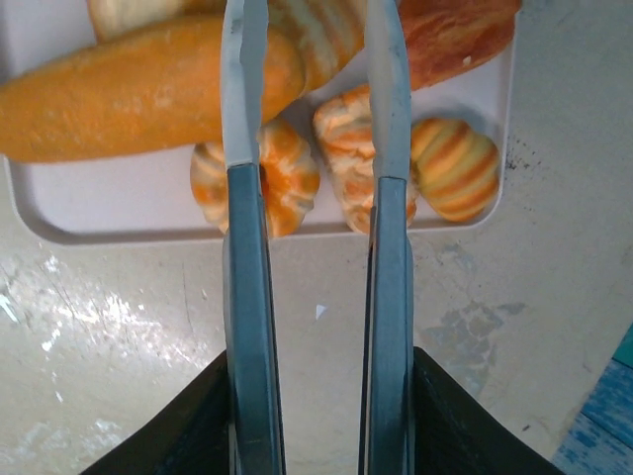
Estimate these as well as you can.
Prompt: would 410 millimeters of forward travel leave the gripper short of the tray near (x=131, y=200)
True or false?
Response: false

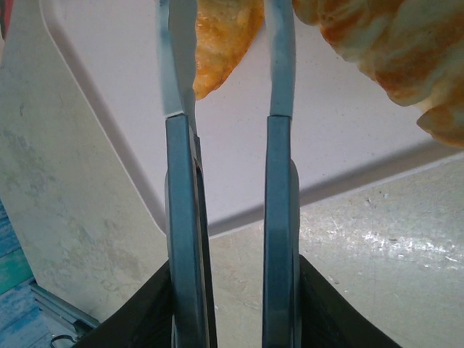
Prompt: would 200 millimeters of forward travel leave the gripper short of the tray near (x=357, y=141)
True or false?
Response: false

